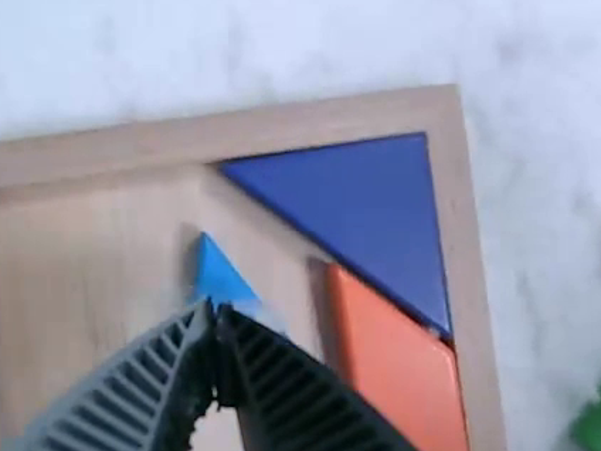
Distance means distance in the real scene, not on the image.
Between point (x=600, y=263) and point (x=264, y=195), what's the distance? -> approx 0.078 m
farther from camera: point (x=264, y=195) or point (x=600, y=263)? -> Point (x=600, y=263) sits farther back.
Along the viewing direction, how far away is point (x=12, y=199)? -> 0.124 m.
